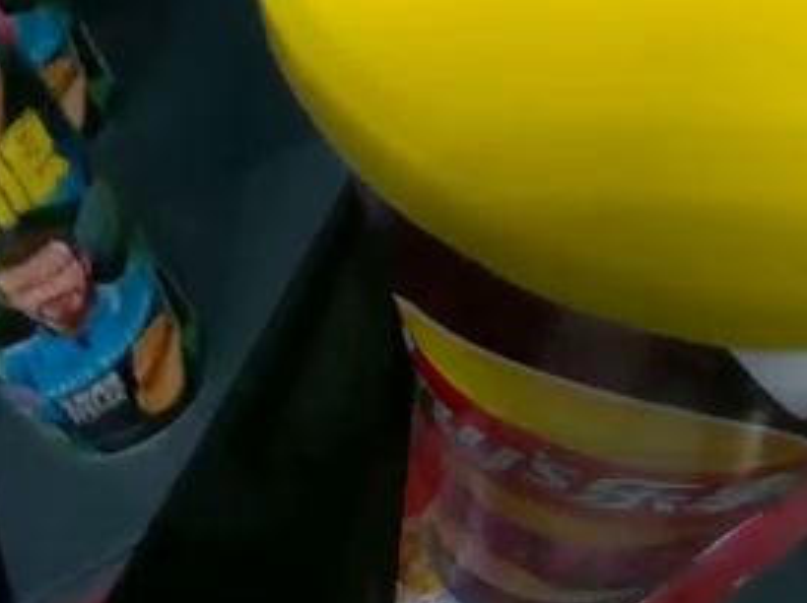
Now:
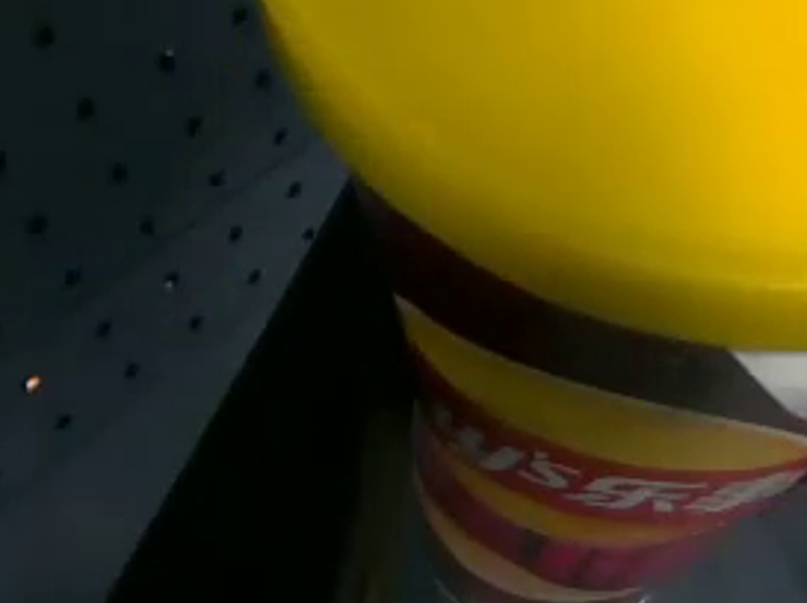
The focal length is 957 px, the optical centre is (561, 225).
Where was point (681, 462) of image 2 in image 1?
on the gripper
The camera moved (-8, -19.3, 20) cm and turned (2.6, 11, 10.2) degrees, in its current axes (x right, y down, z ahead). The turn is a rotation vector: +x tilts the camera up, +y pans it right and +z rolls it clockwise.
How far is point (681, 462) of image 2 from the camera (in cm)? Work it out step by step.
Same point in image 1: it moves with the camera, so can't triangulate
Depth ~ 9.2 cm
